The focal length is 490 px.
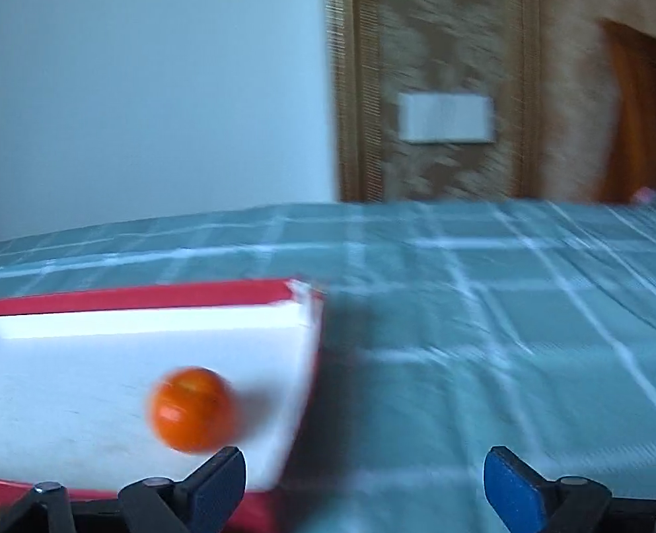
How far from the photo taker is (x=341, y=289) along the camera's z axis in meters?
0.40

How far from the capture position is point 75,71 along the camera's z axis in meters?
0.77

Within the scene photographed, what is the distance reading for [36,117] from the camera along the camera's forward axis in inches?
30.71

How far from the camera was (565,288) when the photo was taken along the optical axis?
38.3cm

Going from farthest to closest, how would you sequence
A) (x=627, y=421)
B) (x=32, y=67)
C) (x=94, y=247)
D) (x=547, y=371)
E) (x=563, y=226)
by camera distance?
(x=32, y=67), (x=94, y=247), (x=563, y=226), (x=547, y=371), (x=627, y=421)

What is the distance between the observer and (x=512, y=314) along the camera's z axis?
34.4 centimetres

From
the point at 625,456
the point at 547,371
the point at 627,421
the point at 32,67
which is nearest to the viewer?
the point at 625,456

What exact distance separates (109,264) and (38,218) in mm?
463

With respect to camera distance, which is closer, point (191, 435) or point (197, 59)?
point (191, 435)

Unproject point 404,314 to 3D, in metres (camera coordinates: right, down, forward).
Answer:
(0.055, 0.034, 0.355)

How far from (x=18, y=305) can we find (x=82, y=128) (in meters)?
0.57

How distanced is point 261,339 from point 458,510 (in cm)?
18.2

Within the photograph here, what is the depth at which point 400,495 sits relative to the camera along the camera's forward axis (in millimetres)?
197

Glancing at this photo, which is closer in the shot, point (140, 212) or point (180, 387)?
point (180, 387)

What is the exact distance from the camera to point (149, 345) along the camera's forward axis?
327 mm

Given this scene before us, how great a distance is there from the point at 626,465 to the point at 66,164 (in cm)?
93.9

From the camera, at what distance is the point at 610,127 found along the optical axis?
3.313 feet

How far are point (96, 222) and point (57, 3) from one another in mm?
437

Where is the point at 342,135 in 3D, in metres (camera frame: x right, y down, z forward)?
(0.022, -0.228, 0.836)

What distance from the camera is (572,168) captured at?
1026 millimetres

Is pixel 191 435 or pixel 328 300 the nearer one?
pixel 191 435

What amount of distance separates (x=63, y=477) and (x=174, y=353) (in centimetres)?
12.0

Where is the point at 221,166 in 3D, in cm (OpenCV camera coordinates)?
(-19.7, -18.7, 89.3)
